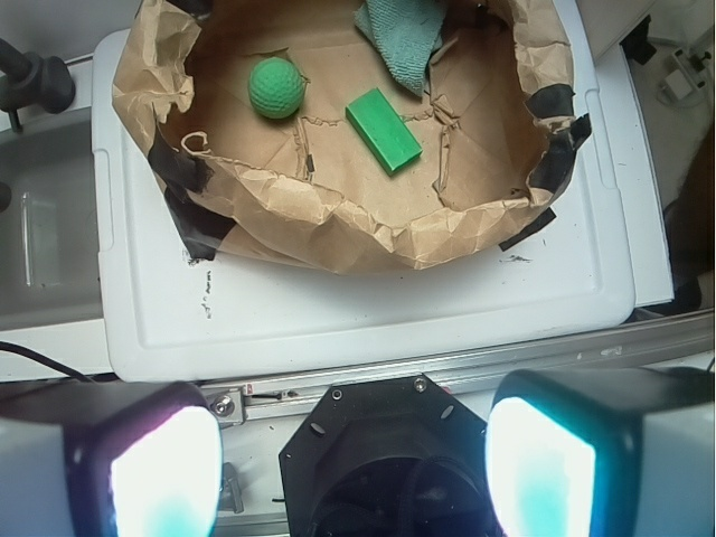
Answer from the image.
### Rotating the picture 90 degrees counterclockwise, which would sit farther right, the green ball or the brown paper nest?
the brown paper nest

### Would it be incorrect to say the brown paper nest sits farther from the lens than the green ball?
yes

### If the aim is to nudge the green ball so it ends up nearer the green block at 384,131, should the gripper contact the green ball on its right or left side from the camera's perspective?
left

